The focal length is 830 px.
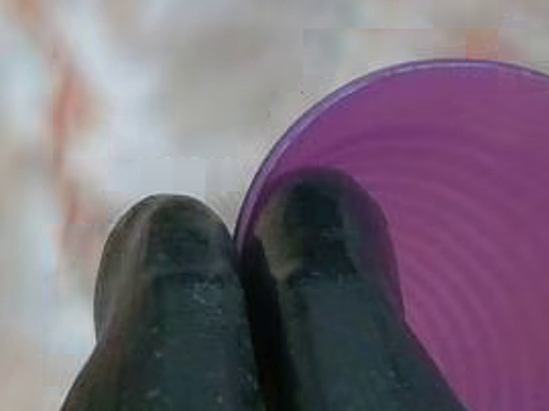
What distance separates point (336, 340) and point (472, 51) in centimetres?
39.8

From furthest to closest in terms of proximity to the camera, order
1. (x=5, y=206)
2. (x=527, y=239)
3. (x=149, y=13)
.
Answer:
(x=149, y=13) > (x=5, y=206) > (x=527, y=239)

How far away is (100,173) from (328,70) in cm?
13.8

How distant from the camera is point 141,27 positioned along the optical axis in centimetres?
35.5

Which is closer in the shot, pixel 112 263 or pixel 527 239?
pixel 112 263

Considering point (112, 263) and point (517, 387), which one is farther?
point (517, 387)

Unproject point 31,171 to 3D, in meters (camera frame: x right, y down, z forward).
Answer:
(-0.083, -0.011, 0.274)

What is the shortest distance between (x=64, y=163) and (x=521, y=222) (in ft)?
0.602

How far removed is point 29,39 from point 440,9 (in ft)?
0.791

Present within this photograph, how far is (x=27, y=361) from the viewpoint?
0.736 ft

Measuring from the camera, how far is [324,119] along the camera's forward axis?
0.380 feet

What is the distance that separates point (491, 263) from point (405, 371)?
79 millimetres

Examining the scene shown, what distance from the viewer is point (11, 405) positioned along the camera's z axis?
21.4 cm

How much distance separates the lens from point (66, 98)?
0.306 metres

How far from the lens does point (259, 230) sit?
9.8 cm

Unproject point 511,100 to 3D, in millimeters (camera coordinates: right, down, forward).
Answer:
(35, -16, 127)

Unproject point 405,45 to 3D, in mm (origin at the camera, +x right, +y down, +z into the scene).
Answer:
(65, -80, 423)

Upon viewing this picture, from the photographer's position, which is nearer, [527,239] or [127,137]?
[527,239]

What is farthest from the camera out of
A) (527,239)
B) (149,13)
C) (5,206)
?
(149,13)

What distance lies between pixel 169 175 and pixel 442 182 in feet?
0.568

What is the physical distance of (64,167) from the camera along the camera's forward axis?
28.1cm

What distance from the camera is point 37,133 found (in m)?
0.288

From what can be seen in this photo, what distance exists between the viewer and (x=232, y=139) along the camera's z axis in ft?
1.062
